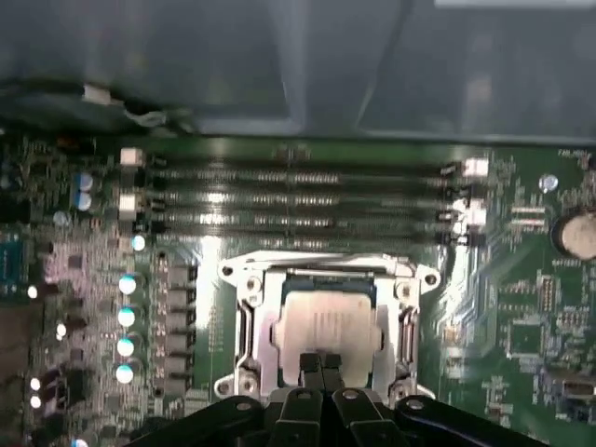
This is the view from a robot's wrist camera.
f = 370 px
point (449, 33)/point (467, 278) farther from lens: point (467, 278)
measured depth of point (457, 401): 17 centimetres
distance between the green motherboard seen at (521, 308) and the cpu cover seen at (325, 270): 9 centimetres
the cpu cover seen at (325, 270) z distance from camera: 17 centimetres
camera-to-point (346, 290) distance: 17 centimetres
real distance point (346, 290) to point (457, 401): 8 centimetres
